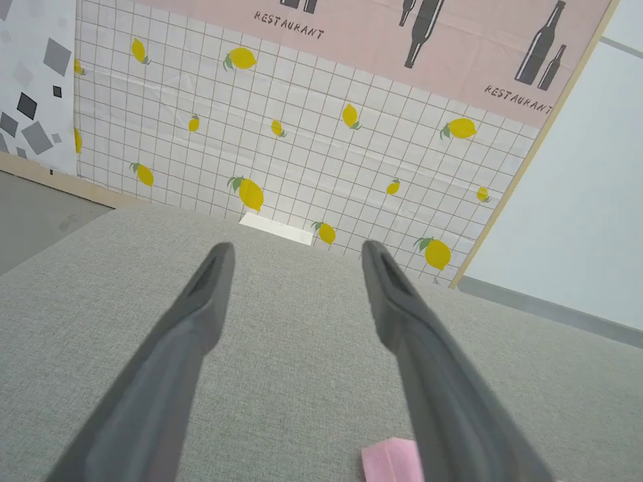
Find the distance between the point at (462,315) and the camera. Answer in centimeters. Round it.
44 centimeters.
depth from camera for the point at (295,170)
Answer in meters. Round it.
0.91 meters.
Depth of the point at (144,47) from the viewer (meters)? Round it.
0.77 meters.
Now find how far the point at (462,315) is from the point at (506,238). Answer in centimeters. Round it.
85 centimeters.
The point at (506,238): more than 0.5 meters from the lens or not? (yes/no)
Yes.
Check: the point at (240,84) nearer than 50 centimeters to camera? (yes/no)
No.
